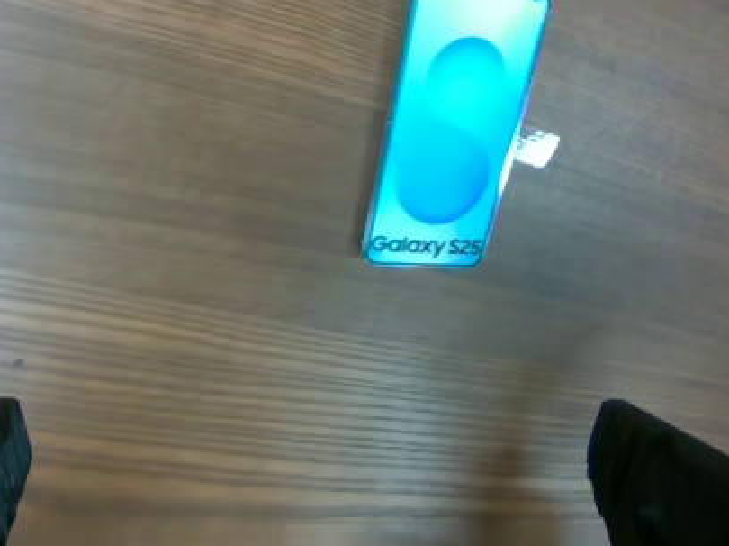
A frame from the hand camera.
The camera is separated from the tiny white scrap at (535,146) by 311mm.
Centering the tool tip on the tiny white scrap at (535,146) calls for a sideways translation of 118mm right.
